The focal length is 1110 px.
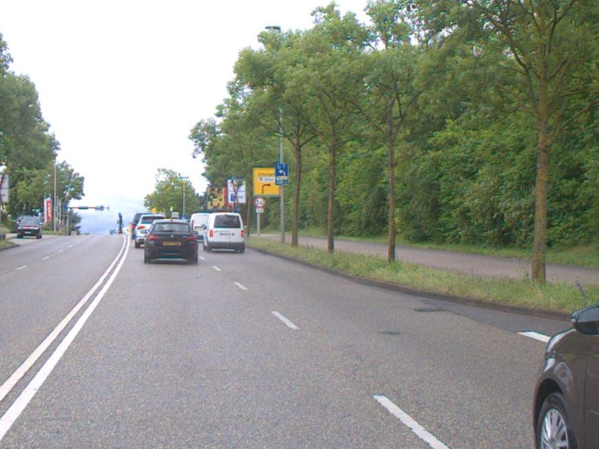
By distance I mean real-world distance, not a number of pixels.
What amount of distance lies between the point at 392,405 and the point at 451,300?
1276 centimetres

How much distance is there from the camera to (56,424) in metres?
8.24

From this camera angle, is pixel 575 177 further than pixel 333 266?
Yes

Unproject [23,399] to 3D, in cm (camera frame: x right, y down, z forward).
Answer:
(-232, 141, 924)

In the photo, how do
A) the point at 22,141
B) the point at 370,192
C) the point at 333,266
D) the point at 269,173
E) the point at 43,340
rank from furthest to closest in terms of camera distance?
the point at 370,192 > the point at 269,173 > the point at 22,141 > the point at 333,266 > the point at 43,340

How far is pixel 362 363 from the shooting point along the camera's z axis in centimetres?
1231

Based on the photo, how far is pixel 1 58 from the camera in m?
46.6

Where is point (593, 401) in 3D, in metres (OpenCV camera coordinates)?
(1.53, 0.88, 5.98)

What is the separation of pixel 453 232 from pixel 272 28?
38.4 feet

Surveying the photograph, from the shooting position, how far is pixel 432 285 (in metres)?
24.1

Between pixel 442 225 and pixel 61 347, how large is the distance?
1621 inches

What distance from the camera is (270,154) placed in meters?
67.1

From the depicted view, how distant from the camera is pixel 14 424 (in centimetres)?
815

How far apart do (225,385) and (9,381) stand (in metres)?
2.03

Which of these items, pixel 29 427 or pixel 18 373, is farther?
pixel 18 373

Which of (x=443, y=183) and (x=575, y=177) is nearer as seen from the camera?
(x=575, y=177)

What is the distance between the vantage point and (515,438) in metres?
8.33

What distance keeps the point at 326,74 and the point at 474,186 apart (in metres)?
14.7

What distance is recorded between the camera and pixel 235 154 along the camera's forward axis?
223 feet

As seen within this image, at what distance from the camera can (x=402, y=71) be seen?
28083 mm

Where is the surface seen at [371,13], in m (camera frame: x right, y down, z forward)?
(1.98, -5.61, 31.32)

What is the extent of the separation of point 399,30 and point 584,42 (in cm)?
969

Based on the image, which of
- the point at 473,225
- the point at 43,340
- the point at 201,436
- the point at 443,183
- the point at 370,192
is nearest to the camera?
the point at 201,436
